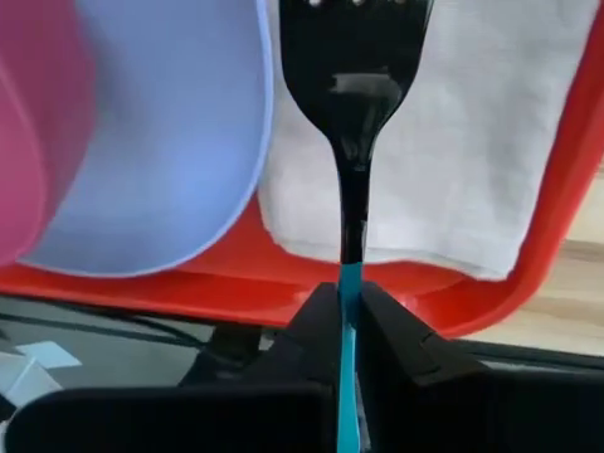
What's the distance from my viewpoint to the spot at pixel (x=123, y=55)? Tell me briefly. 172 millimetres.
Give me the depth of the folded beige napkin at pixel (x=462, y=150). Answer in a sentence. The depth is 166 millimetres.
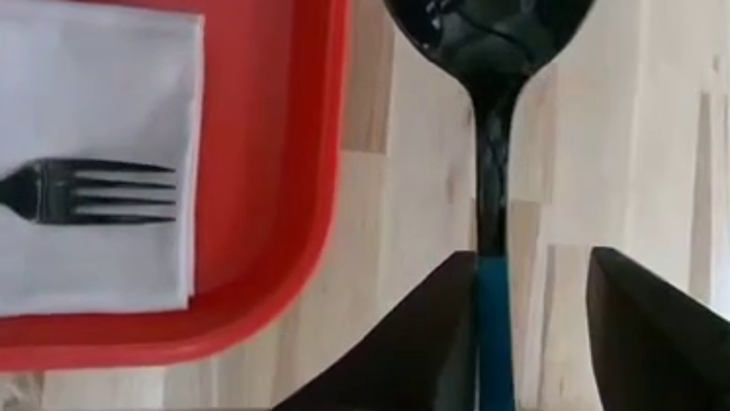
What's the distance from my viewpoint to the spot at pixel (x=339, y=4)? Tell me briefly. 271 millimetres.
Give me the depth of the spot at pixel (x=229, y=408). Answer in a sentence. The depth is 295 millimetres.
